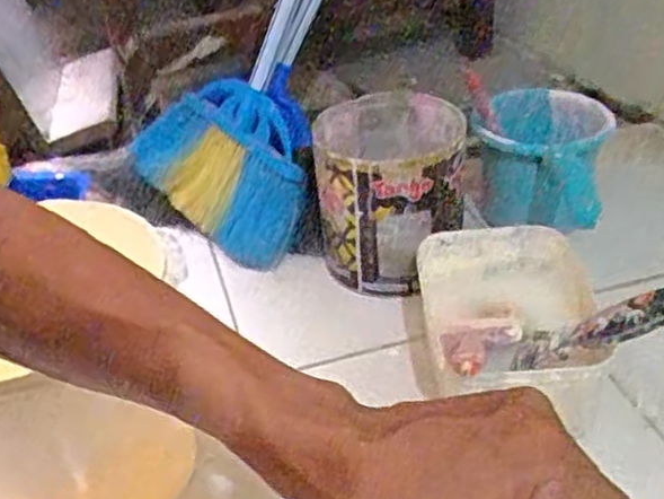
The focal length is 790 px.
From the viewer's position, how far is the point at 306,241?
82.5cm

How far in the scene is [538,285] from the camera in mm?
734

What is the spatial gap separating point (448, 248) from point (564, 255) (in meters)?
0.105

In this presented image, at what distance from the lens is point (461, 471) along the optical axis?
0.878 feet

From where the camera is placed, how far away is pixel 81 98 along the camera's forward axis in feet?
3.583

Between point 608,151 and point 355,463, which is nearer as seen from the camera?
point 355,463

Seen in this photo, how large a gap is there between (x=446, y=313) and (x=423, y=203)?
0.374ft

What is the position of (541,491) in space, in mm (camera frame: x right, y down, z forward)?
(69, 80, 259)

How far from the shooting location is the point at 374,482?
0.907 ft

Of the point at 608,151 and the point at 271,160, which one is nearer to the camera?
the point at 271,160

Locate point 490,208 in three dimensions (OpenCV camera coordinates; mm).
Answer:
(178, -46, 888)

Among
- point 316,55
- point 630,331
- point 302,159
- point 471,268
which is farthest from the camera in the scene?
point 316,55

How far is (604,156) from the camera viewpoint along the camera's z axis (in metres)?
0.987

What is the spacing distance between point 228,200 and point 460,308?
11.54 inches

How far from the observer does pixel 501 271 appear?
2.412 ft

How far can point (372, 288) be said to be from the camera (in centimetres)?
79.1

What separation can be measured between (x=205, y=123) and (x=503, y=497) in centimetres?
72.1

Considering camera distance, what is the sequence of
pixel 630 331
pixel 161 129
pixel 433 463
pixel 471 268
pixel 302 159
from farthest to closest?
pixel 161 129, pixel 302 159, pixel 471 268, pixel 630 331, pixel 433 463

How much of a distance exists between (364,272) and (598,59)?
0.486 metres

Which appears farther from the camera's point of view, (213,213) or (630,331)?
(213,213)

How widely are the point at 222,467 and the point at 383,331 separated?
0.841ft

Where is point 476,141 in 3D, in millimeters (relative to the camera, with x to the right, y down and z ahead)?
(149, -110, 819)

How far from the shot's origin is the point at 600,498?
269 mm
